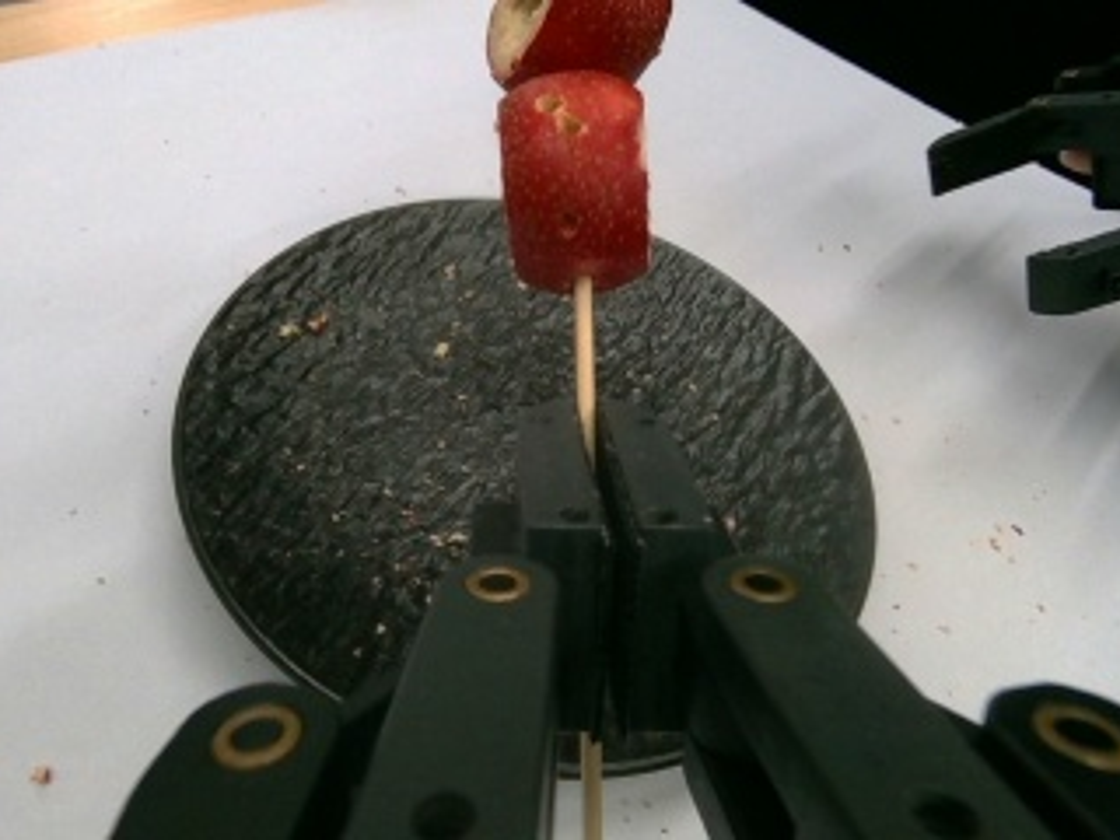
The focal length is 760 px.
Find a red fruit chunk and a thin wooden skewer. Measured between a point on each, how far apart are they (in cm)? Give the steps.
Red fruit chunk: at (572, 113), depth ~ 9.6 cm
Thin wooden skewer: at (586, 414), depth ~ 10.5 cm
Offset across the image ~ 3.8 cm
Depth offset = 10.5 - 9.6 = 0.9 cm
Distance = sqrt(offset across the image**2 + depth offset**2) = sqrt(3.8**2 + 0.9**2) = 3.9 cm
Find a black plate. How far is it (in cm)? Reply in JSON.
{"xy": [376, 355], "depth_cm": 24.8}
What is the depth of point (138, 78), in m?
0.34
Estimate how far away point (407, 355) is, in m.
0.25
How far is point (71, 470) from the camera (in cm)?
21.7
